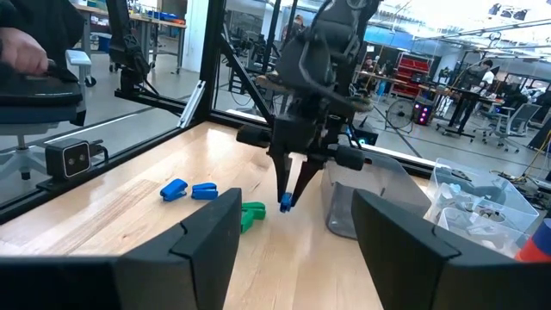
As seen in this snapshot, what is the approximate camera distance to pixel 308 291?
30.7cm

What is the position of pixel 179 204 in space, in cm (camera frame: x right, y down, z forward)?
(-14.0, 7.0, 40.3)

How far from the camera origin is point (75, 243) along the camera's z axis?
299mm

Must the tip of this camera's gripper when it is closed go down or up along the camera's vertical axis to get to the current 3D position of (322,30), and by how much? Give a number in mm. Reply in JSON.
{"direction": "up", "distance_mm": 170}

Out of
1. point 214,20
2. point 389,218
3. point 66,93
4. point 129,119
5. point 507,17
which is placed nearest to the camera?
point 389,218

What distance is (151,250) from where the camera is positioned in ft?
0.201

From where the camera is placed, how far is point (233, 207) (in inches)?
3.59

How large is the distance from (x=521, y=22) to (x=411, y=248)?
220.69 inches

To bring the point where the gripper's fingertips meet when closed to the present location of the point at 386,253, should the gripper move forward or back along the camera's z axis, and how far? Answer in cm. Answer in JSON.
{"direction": "back", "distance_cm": 3.0}

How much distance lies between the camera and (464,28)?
416.7 cm

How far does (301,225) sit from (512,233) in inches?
13.37

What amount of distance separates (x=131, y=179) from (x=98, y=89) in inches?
143.03

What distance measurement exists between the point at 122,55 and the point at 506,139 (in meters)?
5.340

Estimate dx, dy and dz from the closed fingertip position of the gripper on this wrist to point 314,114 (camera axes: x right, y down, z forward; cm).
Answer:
(3.8, -7.2, 24.6)

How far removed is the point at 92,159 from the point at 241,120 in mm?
421

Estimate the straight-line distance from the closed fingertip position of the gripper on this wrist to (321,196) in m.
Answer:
0.418

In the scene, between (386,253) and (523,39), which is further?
(523,39)

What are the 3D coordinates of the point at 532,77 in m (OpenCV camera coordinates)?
(3.824, -1.177, 4.123)

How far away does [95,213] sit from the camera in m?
0.346

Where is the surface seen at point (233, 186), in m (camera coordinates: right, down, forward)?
(-0.074, 0.053, 0.487)

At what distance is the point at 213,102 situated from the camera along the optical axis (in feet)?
2.645

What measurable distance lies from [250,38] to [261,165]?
284.8 centimetres

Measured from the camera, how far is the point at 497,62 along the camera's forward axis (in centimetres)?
418.5

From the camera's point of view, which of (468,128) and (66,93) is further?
(468,128)

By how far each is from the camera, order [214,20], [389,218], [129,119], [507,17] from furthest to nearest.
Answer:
[507,17] → [129,119] → [214,20] → [389,218]

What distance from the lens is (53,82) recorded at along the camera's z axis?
147.7 cm

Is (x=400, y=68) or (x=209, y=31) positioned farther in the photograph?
(x=400, y=68)
